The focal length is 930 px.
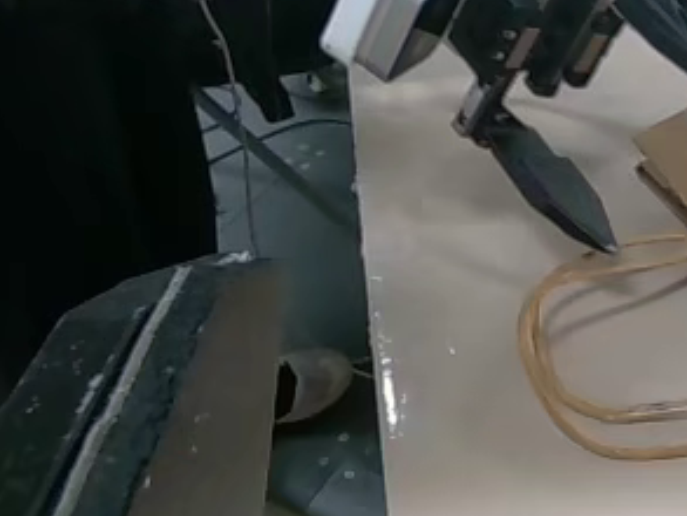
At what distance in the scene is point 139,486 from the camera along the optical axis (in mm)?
66

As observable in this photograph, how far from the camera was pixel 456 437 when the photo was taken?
317mm

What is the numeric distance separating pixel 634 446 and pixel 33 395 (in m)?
0.258

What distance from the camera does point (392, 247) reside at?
1.283 ft

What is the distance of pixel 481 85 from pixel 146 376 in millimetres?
295

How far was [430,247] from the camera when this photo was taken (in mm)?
386

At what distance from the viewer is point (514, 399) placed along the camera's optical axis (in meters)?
0.321

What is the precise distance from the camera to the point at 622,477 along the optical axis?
0.952 ft

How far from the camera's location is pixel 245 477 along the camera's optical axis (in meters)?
0.089

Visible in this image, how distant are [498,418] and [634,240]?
0.099 metres

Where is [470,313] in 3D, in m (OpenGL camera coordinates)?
(0.049, -0.021, -0.356)

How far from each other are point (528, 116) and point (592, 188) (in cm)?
8.8

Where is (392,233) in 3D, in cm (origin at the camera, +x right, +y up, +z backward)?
(2.2, 1.0, -39.7)

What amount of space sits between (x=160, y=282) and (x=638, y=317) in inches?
11.02

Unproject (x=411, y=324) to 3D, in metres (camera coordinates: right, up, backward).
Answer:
(0.027, -0.025, -0.358)

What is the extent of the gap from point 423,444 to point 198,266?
24.2 centimetres

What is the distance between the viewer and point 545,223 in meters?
0.381

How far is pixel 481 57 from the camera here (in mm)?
341
